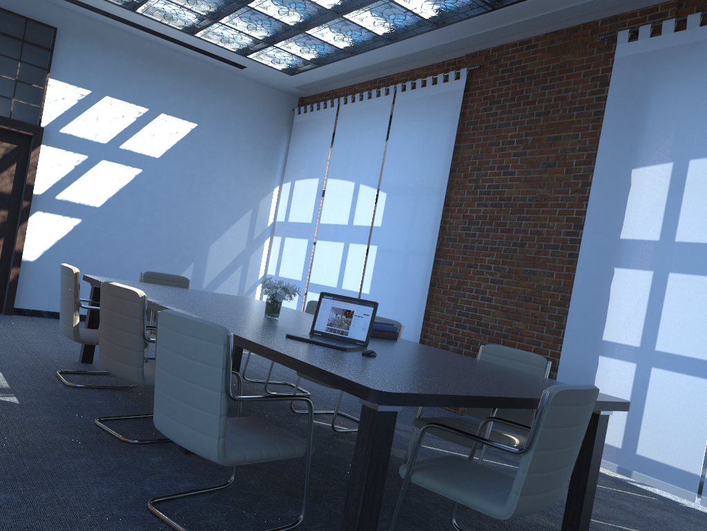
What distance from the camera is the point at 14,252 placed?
25.5 ft

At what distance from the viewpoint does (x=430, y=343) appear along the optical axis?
22.7 ft

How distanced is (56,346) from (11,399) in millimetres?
2262

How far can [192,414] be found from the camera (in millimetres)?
2540

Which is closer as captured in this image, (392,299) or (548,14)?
(548,14)

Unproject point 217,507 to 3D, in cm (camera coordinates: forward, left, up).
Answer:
(294, 66, -105)

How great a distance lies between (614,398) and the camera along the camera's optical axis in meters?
3.28

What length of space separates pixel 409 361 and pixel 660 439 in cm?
259

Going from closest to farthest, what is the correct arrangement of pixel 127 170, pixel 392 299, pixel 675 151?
pixel 675 151 → pixel 392 299 → pixel 127 170

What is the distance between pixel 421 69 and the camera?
25.3 ft

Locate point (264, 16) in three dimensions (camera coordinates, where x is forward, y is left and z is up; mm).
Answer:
(7067, 1025, 3149)

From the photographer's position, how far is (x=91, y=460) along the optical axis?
3264 millimetres

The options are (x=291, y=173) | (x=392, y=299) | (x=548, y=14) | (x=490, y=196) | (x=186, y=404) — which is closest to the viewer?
(x=186, y=404)

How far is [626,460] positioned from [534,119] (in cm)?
335

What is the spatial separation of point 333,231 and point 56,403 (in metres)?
4.98

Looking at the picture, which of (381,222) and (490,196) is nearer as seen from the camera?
(490,196)

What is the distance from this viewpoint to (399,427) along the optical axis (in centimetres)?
535

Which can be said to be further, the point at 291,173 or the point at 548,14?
the point at 291,173

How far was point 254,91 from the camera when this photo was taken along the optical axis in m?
9.55

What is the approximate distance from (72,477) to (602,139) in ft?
16.1

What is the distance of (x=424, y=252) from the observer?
706cm

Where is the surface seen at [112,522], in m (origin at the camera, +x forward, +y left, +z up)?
(2.60, 1.02, -0.99)

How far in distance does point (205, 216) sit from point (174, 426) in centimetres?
705
